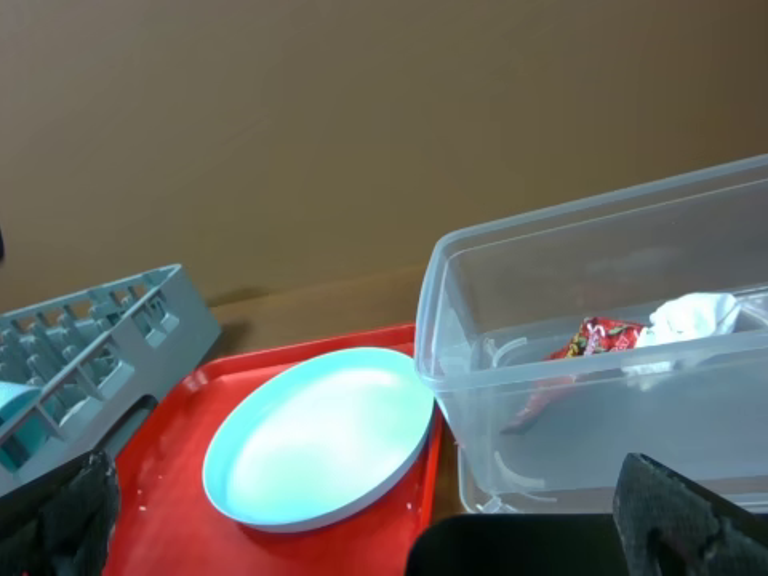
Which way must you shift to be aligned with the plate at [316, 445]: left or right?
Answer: My answer: left.
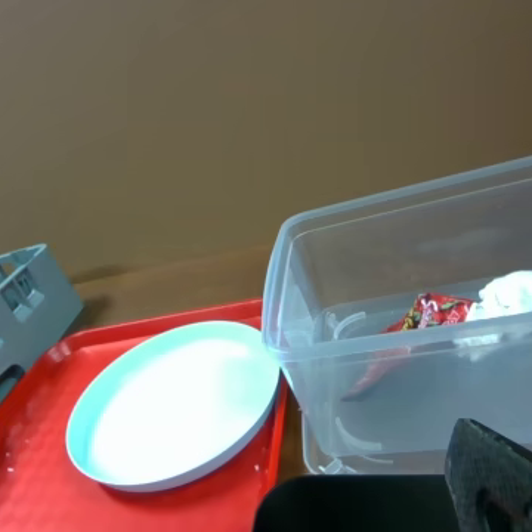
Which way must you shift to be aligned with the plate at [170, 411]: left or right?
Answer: My answer: left.
